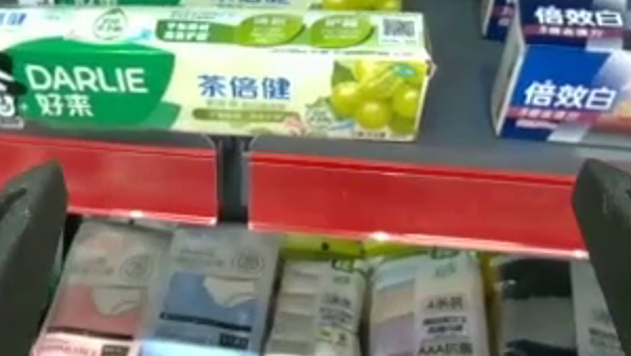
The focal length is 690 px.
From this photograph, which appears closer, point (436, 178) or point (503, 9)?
point (436, 178)

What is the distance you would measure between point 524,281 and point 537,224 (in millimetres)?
344

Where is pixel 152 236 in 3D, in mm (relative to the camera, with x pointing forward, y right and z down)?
(748, -180, 65)

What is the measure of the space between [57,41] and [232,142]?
0.303ft

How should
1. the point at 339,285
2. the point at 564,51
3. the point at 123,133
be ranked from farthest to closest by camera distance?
the point at 339,285, the point at 123,133, the point at 564,51

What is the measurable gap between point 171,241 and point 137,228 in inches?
1.72

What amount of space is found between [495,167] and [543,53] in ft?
0.178

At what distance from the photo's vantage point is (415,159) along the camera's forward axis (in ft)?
1.077

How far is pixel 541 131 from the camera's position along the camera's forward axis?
332 mm

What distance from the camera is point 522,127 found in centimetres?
33.3

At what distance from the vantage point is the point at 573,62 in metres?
0.305

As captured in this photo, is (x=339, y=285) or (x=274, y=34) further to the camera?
(x=339, y=285)

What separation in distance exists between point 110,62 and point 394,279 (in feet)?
1.498

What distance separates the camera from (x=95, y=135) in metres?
0.338

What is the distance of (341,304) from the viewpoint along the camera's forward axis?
69.8 centimetres

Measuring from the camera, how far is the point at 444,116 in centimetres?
34.6

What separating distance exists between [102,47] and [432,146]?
0.157m

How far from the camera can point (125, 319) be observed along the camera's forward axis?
683 millimetres

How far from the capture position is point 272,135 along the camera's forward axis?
0.333m

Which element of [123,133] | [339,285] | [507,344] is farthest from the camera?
[339,285]

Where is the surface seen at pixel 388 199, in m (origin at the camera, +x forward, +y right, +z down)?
(0.332, 0.033, 0.010)

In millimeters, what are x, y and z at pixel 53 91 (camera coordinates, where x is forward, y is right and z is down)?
(322, -124, -41)

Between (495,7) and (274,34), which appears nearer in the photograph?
(274,34)
